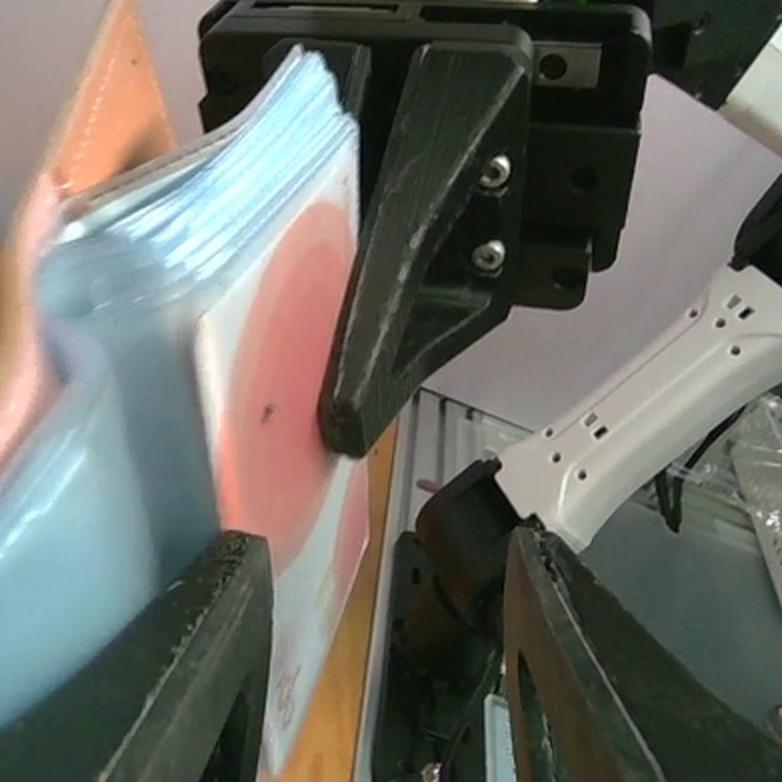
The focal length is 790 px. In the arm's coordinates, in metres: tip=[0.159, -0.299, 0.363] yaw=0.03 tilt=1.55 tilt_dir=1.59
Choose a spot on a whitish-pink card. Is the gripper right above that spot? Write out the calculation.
Whitish-pink card: pixel (279, 365)
Where the gripper would land: (277, 767)
Gap right in the image ≈ -0.021 m
Gap up in the image ≈ 0.014 m
Image right, in the arm's axes = (cos(yaw), sin(yaw)) = (cos(0.03), sin(0.03)) = (1.000, 0.030)
Image up, in the arm's axes = (-sin(yaw), cos(yaw)) = (-0.030, 1.000)
Move = gap right × image right + gap up × image up = -0.021 × (1.000, 0.030) + 0.014 × (-0.030, 1.000) = (-0.021, 0.013) m
New position = tip + move = (0.159, -0.299) + (-0.021, 0.013) = (0.138, -0.286) m
Distance to move = √((-0.021)² + 0.013²) = 0.025 m
Lined up (within 0.02 m)? 0.025 ≥ 0.02, so no
